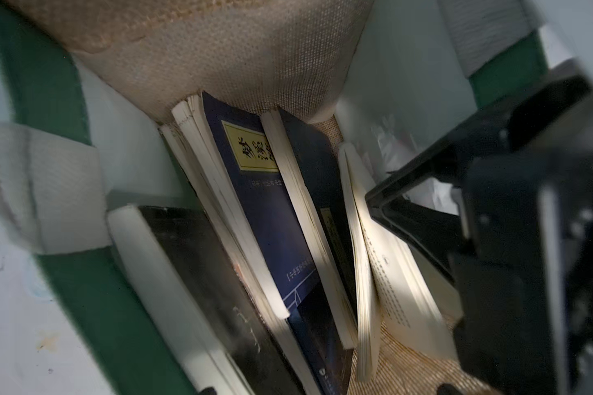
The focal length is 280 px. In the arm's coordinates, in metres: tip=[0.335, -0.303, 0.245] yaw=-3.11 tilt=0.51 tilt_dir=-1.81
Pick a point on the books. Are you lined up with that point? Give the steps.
Books: at (266, 234)
Spot straight below the gripper: (309, 307)
Error right in the picture ≈ -0.029 m
Error up in the picture ≈ 0.047 m
Picture right, in the arm's axes = (cos(yaw), sin(yaw)) = (cos(-3.11), sin(-3.11)) = (-1.000, -0.032)
Picture up, in the arm's axes = (-sin(yaw), cos(yaw)) = (0.032, -1.000)
Move = error right × picture right + error up × picture up = -0.029 × (-1.000, -0.032) + 0.047 × (0.032, -1.000) = (0.031, -0.046) m
Target = tip + move = (0.335, -0.303) + (0.031, -0.046) = (0.366, -0.349) m
Distance to move = √(0.031² + (-0.046)²) = 0.055 m
Lined up (within 0.02 m)? 0.055 ≥ 0.02, so no
